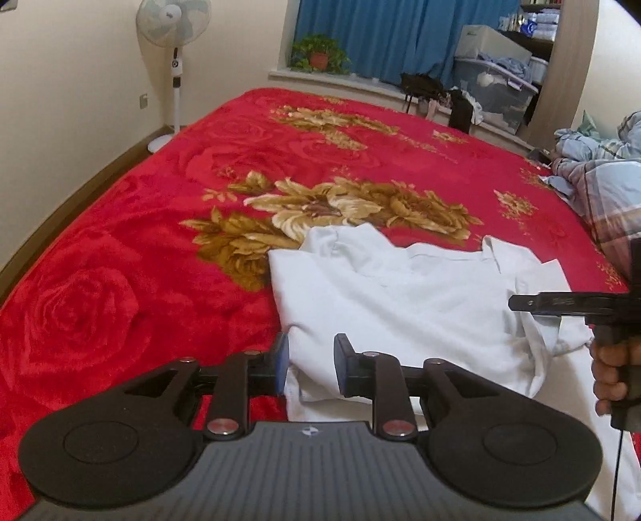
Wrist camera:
[request] I'd like to know which is nearer the camera: the white shirt @ x=400, y=296 or the surface at x=300, y=65.
[reply] The white shirt @ x=400, y=296, it seems.
[request] How far away from the viewer does the red bedspread @ x=140, y=240 sit? Use centimeters.
[reply] Close to 31.9 cm.
[request] Please report the distance between the lens and the surface at x=246, y=208. Use centimeters.
[reply] Its depth is about 41.4 cm.
